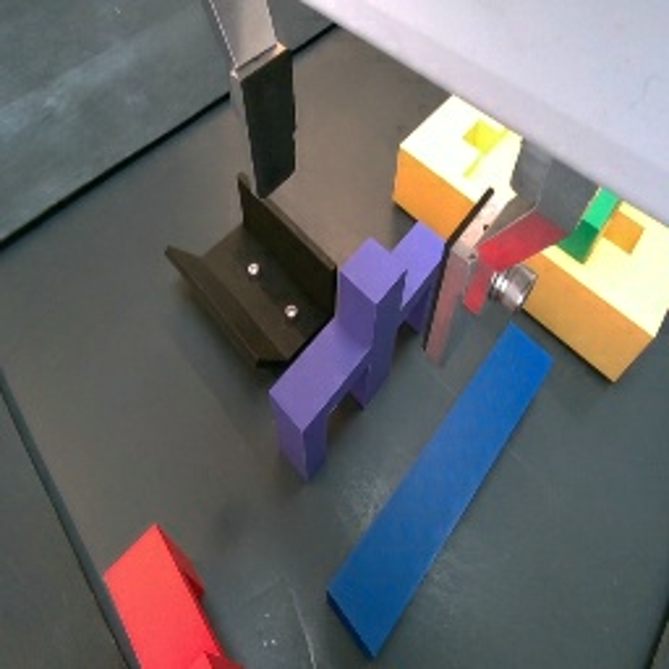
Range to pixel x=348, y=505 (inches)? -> Roughly 11.4 in.
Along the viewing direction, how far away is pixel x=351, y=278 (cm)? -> Roughly 24.8 cm.
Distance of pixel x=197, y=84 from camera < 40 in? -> yep
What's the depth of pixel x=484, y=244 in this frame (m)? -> About 0.099 m from the camera.
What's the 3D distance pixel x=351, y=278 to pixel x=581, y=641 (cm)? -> Best guess: 22.3 cm.
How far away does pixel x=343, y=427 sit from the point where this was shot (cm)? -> 31.4 cm, roughly.
